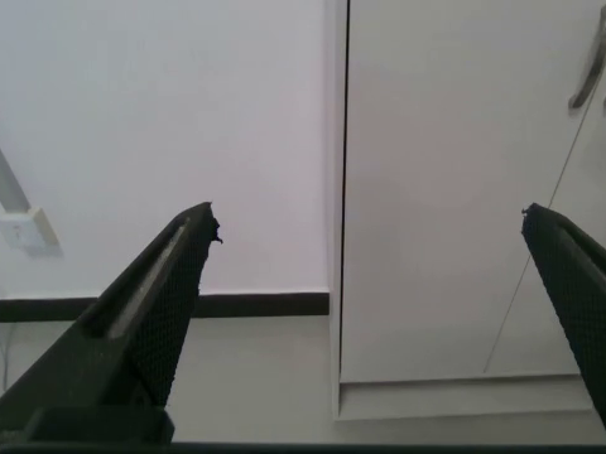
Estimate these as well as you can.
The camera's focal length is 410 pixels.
more distant: the spot at (469, 343) or the spot at (404, 69)	spot at (469, 343)
the spot at (419, 120) distance to camera (cm)	37.8
the spot at (308, 204) camera distance (cm)	73.7
